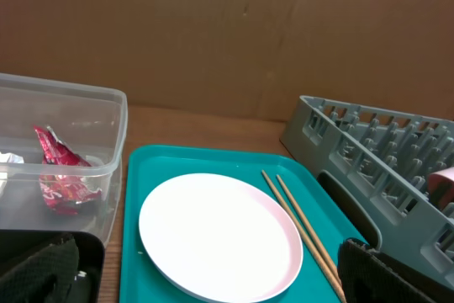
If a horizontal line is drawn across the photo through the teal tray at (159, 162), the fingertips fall below it.
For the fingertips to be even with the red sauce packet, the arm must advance 12 cm.
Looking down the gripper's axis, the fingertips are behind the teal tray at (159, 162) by 30 cm.
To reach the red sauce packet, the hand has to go left.
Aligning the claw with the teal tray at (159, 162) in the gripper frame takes 8 cm to the left and 13 cm down.
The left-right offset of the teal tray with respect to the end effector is 8 cm to the left.
